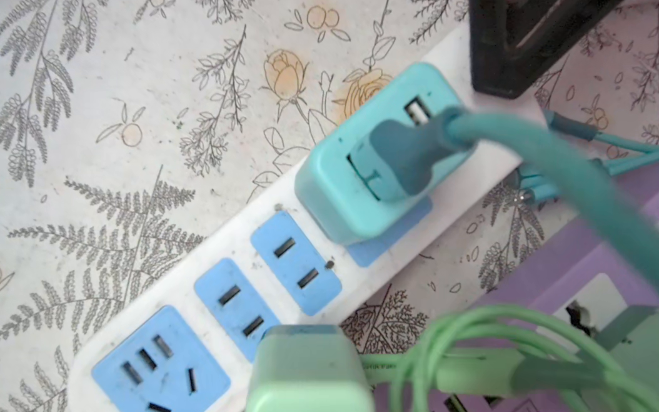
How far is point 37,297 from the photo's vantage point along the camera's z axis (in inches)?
6.17

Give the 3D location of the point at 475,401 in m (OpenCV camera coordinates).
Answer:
(0.051, 0.064, 0.146)

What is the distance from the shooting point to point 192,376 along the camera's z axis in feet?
0.443

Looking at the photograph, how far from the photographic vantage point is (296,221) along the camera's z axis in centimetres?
14.3

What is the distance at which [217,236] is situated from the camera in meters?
0.140

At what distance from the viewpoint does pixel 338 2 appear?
0.182 m

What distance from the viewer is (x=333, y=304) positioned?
5.66 inches

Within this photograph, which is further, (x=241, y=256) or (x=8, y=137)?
(x=8, y=137)

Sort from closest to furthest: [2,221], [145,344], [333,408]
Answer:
[333,408] → [145,344] → [2,221]

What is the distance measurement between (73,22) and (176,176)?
0.070 meters

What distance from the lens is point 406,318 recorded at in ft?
0.578

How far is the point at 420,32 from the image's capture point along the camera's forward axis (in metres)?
0.186

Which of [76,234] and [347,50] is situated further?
[347,50]

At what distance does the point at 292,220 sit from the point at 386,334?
0.218 ft

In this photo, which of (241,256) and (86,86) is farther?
(86,86)

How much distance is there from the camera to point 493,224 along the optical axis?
0.184 m

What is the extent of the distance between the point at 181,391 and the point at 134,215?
0.224 ft

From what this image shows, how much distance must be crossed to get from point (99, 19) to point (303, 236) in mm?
118

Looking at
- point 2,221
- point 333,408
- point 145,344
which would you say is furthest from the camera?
point 2,221

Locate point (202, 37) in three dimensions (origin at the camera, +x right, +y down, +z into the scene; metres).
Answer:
(-0.052, -0.063, 0.173)

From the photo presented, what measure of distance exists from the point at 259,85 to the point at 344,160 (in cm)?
7.9

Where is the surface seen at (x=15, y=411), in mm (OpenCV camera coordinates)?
(-122, 75, 153)

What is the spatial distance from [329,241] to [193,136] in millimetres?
71
